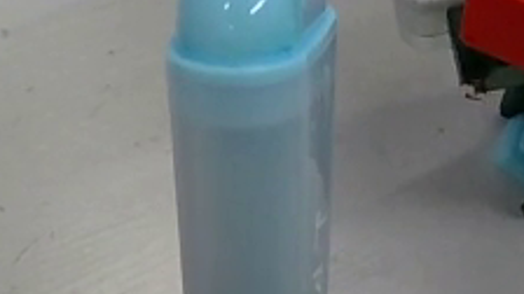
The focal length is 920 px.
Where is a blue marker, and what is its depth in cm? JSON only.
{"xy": [256, 36], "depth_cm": 8.4}
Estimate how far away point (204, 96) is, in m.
0.086
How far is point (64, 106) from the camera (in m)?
0.311
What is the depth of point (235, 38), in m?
0.083
